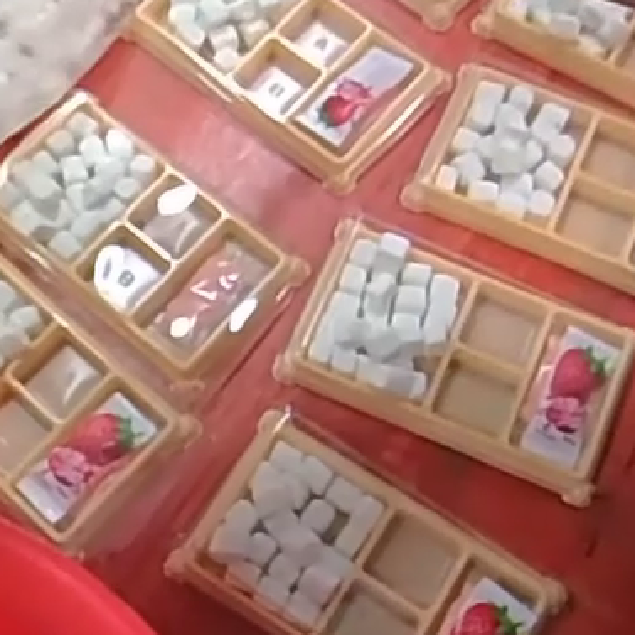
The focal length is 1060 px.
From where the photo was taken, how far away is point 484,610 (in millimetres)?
402

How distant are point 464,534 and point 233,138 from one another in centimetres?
20.4

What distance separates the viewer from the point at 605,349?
1.476ft

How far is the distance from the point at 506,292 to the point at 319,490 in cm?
12.0

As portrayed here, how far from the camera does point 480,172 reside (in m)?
0.476

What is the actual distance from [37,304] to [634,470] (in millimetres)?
257

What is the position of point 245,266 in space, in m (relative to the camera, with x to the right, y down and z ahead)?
(-0.031, -0.022, 0.458)

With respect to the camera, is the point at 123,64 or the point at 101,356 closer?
the point at 101,356

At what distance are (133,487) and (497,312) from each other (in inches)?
6.79

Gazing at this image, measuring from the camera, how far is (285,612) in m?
0.406

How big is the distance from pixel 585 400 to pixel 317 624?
0.470ft

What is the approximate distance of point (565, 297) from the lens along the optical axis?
467mm

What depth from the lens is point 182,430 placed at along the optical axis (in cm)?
43.5

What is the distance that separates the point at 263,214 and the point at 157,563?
0.159m

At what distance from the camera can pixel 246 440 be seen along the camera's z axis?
44.0 centimetres

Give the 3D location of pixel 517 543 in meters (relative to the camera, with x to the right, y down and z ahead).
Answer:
(0.081, 0.091, 0.431)

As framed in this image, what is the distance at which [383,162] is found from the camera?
487mm

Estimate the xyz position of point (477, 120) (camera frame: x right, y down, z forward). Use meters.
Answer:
(0.071, -0.088, 0.484)

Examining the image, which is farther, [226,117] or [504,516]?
[226,117]

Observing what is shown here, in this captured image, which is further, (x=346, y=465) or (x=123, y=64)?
(x=123, y=64)

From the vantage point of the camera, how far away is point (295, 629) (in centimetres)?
40.5
